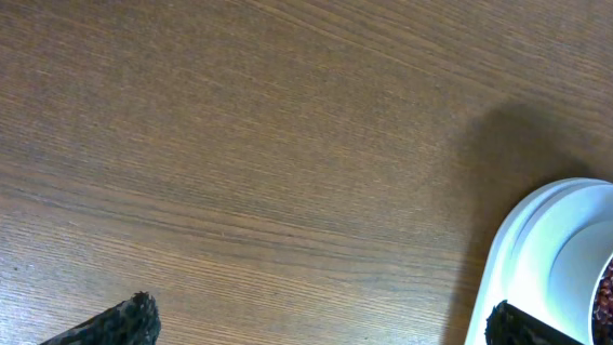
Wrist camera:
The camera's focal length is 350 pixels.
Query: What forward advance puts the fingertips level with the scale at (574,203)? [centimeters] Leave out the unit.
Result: 15.4
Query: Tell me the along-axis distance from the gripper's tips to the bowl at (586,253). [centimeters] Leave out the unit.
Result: 11.9
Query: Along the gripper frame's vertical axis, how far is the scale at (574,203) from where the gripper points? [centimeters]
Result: down 4.5
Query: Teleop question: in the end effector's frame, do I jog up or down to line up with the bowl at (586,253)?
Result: down
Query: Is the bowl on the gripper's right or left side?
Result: right
